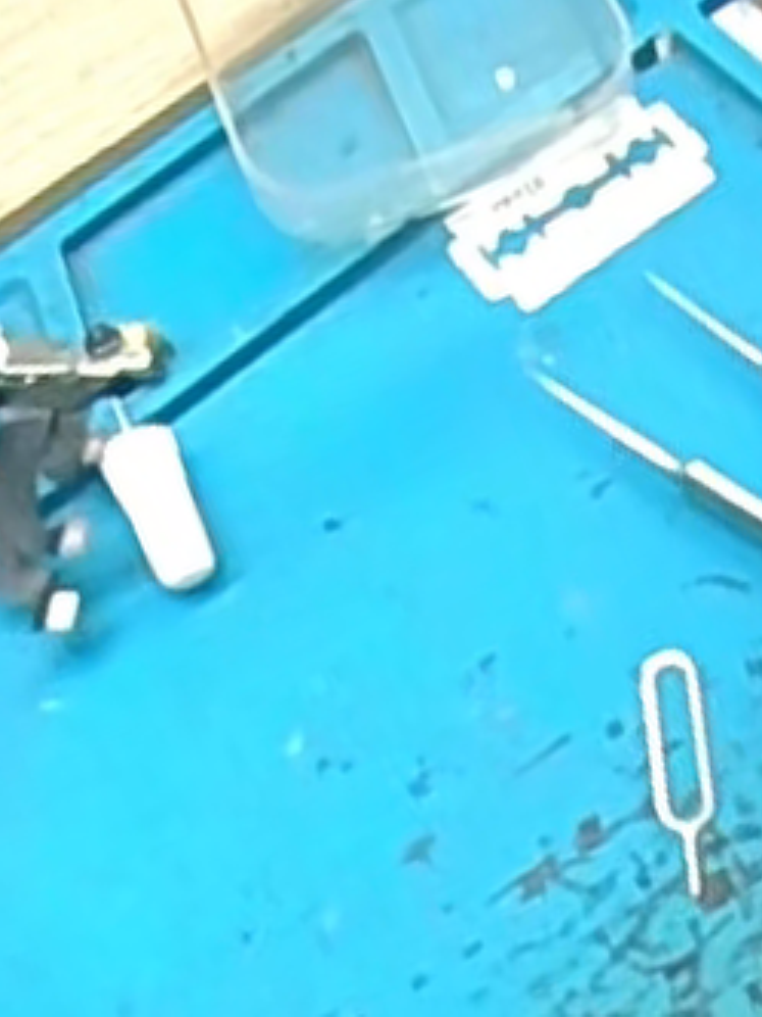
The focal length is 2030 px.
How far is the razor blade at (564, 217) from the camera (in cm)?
31.3
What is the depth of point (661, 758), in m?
0.26
